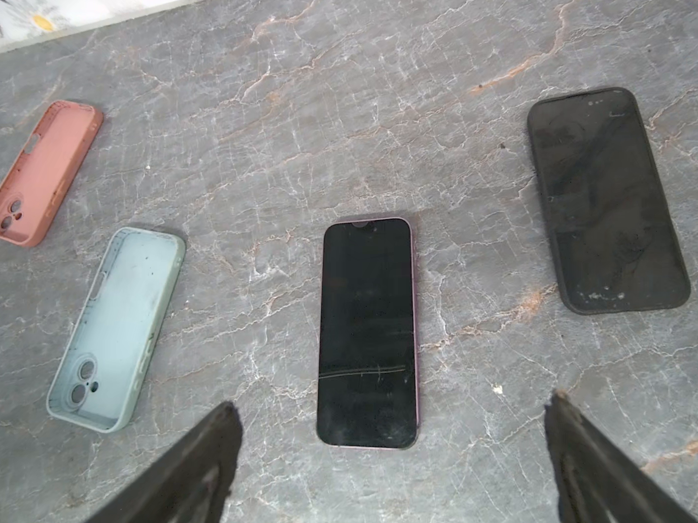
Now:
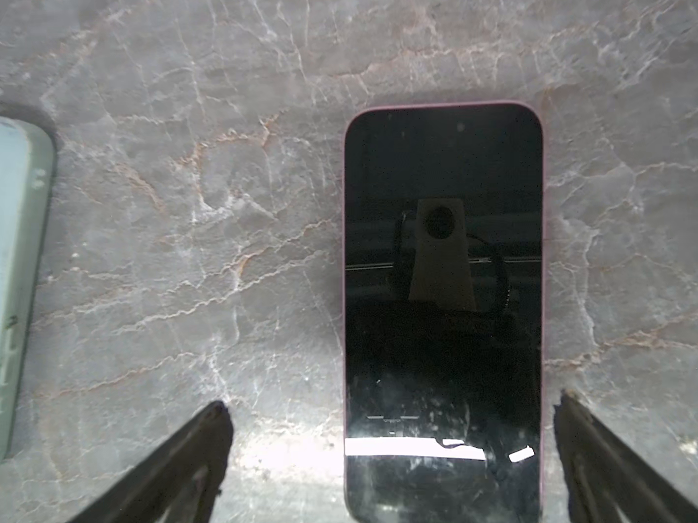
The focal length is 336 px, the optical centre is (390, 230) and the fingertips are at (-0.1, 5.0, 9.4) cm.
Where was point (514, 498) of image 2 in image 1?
[403, 418]
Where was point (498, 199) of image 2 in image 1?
[392, 262]
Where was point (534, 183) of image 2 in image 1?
[407, 255]
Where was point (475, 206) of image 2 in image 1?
[382, 266]
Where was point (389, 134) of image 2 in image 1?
[343, 234]
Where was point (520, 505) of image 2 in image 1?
[406, 423]
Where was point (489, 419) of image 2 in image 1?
[389, 375]
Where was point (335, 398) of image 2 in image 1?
[314, 373]
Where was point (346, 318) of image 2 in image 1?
[320, 329]
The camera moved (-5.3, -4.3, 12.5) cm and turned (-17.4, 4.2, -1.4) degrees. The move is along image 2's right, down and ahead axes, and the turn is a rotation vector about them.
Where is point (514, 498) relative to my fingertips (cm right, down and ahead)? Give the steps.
In image 1: (403, 418)
Lens distortion: small
Corrected for the turn = (403, 418) rotated by (17.4, -4.2, 1.4) degrees = (375, 300)
Parallax in y = 300 - 498 = -198 px
Pixels from centre = 300 - 230 = 70 px
Depth = (focal length * move down - pixels from centre * move ahead) / parallax = (336 * (-4.3) - 70 * 12.5) / (-198) = (-1444.8 - 875) / (-198) = -2319.8 / (-198) = 11.7 cm
Right of the camera ~ 4.3 cm
Down from the camera ~ 8.8 cm
From the fingertips = (right, down, depth) - fingertips = (4.3, 8.8, 11.7) - (-0.1, 5.0, 9.4) = (4.4, 3.8, 2.3) cm
If I closed now, would that point be between the fingertips? no
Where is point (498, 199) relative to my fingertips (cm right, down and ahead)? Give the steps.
In image 1: (392, 262)
Lens distortion: small
Corrected for the turn = (392, 262) rotated by (17.4, -4.2, 1.4) degrees = (367, 158)
Parallax in x = 367 - 498 = -131 px
Pixels from centre = 367 - 390 = -23 px
Depth = (focal length * move right - pixels from centre * move ahead) / parallax = (336 * (-5.3) - (-23) * 12.5) / (-131) = (-1780.8 - (-287.5)) / (-131) = -1493.3 / (-131) = 11.4 cm
Right of the camera = (x - centre x) * depth / focal length = (498 - 390) * 11.4 / 336 = 3.7 cm
Down from the camera = (y - centre y) * depth / focal length = (199 - 230) * 11.4 / 336 = -1.1 cm
From the fingertips = (right, down, depth) - fingertips = (3.7, -1.1, 11.4) - (-0.1, 5.0, 9.4) = (3.8, -6.1, 2.0) cm
If I closed now, would that point be between the fingertips? no
